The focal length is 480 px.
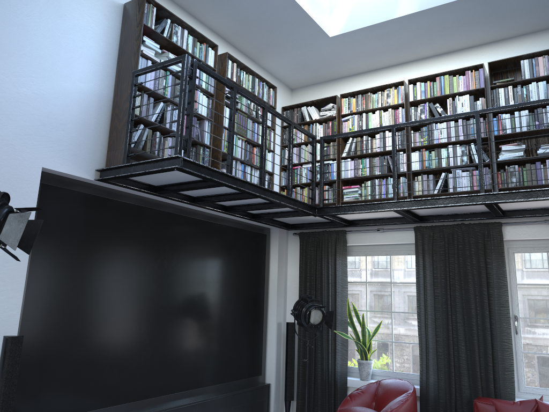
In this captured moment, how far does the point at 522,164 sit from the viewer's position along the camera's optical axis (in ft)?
16.8

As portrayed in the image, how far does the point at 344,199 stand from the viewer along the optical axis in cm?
590

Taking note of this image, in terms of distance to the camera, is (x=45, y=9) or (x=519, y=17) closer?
(x=45, y=9)

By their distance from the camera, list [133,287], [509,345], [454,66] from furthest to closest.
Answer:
1. [454,66]
2. [509,345]
3. [133,287]

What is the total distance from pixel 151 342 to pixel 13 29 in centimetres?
290

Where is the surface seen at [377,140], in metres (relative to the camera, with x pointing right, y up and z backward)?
(1.27, 0.58, -5.86)

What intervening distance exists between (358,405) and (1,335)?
11.6 feet

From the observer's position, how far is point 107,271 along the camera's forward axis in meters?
4.14

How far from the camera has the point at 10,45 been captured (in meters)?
3.48

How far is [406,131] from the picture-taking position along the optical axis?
18.5ft

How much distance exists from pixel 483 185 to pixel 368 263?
2002mm

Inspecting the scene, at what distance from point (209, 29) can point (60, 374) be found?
12.6 ft

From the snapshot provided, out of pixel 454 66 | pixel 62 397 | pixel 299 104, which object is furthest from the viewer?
pixel 299 104

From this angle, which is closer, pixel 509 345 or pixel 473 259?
pixel 509 345

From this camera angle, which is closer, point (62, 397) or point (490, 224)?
point (62, 397)

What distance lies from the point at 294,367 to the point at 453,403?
1.90 m

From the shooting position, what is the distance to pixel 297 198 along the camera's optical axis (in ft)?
20.7

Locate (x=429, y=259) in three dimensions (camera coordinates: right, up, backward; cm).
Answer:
(175, -82, -537)

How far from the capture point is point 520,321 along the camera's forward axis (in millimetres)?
4980

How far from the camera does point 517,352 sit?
4915mm

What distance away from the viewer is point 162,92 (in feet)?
14.3

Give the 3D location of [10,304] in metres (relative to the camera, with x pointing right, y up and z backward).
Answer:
(-1.83, -0.82, -3.31)

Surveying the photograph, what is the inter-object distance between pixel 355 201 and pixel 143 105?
296cm
